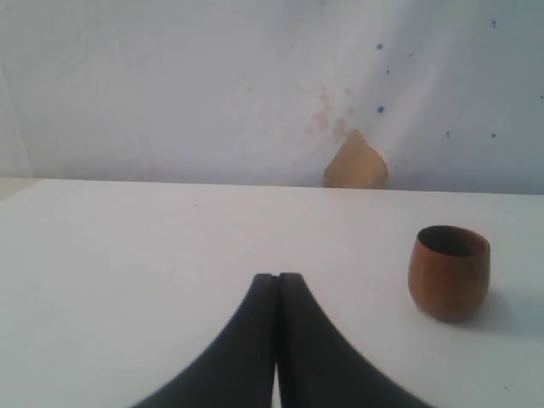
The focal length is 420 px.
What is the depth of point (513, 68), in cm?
66.6
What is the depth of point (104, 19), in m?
0.70
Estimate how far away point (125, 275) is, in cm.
47.3
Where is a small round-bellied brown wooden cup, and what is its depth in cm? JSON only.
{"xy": [448, 276], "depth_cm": 37.0}
